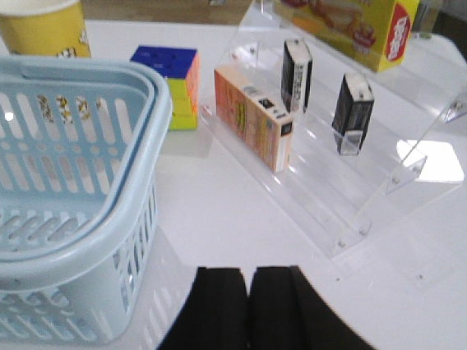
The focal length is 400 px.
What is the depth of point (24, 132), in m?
0.416
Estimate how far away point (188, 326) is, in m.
0.086
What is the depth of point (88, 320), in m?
0.318
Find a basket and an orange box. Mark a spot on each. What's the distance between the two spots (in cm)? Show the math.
Basket: at (74, 127), depth ~ 41.8 cm
Orange box: at (368, 30), depth ~ 42.1 cm
Offset in the image plane ~ 31.9 cm
Depth offset = 42.1 - 41.8 = 0.3 cm
Total distance = sqrt(offset in the image plane**2 + depth offset**2) = sqrt(31.9**2 + 0.3**2) = 31.9 cm
